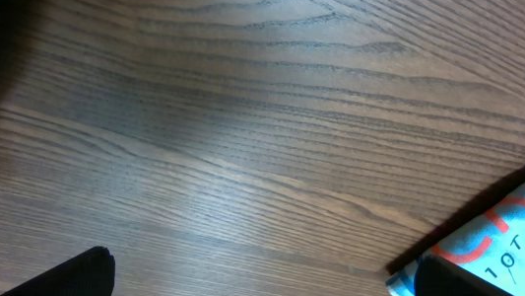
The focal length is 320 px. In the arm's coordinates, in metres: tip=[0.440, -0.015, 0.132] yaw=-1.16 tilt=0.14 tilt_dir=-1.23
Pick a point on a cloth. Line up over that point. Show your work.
Cloth: at (516, 246)
Going straight down, the gripper lands at: (238, 110)
Gap right in the picture ≈ 0.221 m
Gap up in the picture ≈ -0.109 m
Picture right, in the arm's axes = (cos(yaw), sin(yaw)) = (cos(-1.16), sin(-1.16)) = (0.399, -0.917)
Picture up, in the arm's axes = (-sin(yaw), cos(yaw)) = (0.917, 0.399)
Move = gap right · picture right + gap up · picture up = 0.221 · (0.399, -0.917) + (-0.109) · (0.917, 0.399) = (-0.012, -0.246) m
Goal = tip + move = (0.440, -0.015) + (-0.012, -0.246) = (0.428, -0.261) m
Distance to move = √((-0.012)² + (-0.246)²) = 0.246 m
Already lined up (within 0.02 m)? 0.246 ≥ 0.02, so no
